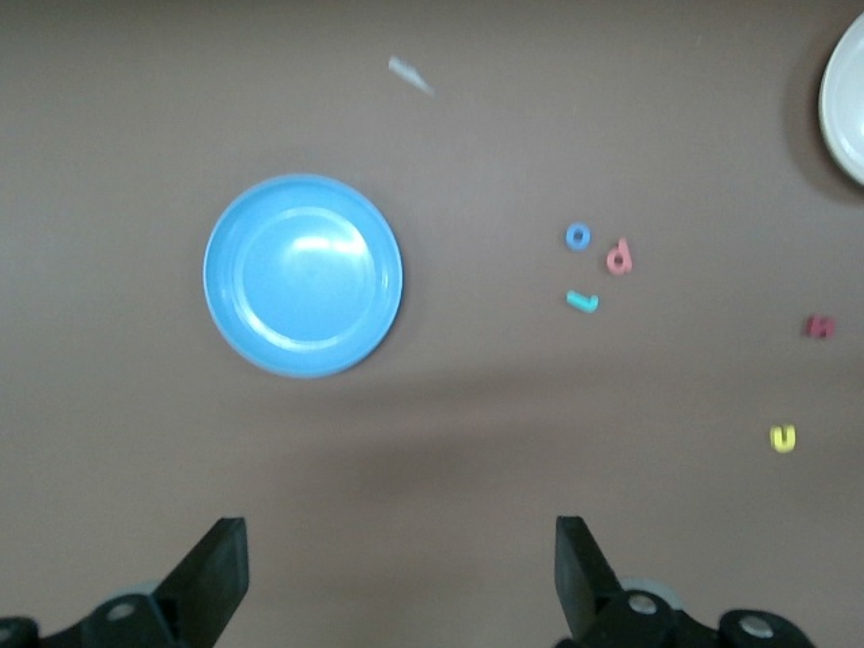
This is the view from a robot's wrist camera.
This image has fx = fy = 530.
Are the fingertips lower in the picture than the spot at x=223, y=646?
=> no
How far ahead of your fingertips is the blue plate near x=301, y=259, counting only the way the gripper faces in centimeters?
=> approx. 38.3 cm
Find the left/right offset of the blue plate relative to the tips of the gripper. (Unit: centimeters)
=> left by 12.9 cm
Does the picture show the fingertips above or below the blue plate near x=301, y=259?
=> below
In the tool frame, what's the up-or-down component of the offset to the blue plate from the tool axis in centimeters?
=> up by 10.1 cm
